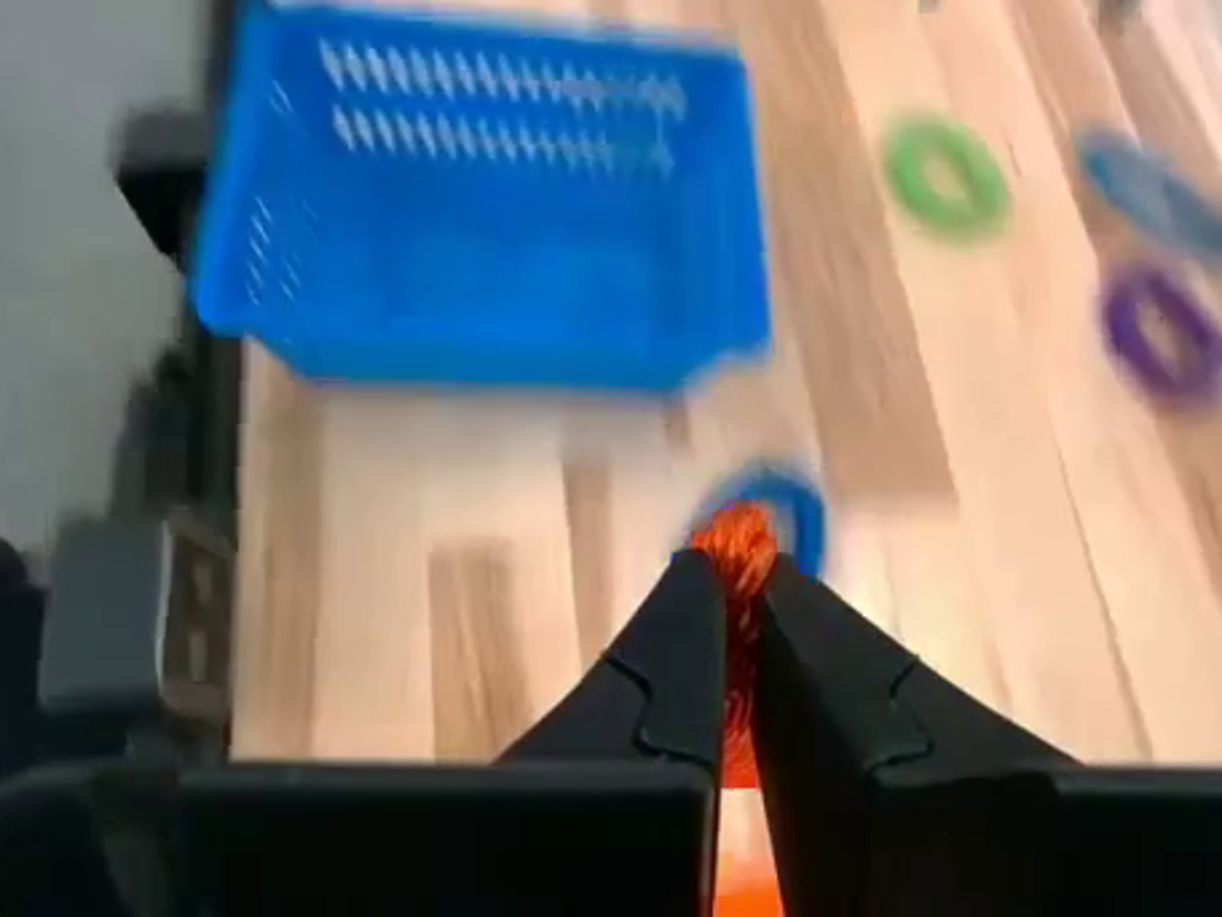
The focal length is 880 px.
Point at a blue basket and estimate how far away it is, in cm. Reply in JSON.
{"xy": [483, 207], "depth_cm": 31.4}
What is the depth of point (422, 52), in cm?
27.6
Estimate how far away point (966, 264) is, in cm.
33.9
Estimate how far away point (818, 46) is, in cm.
37.2
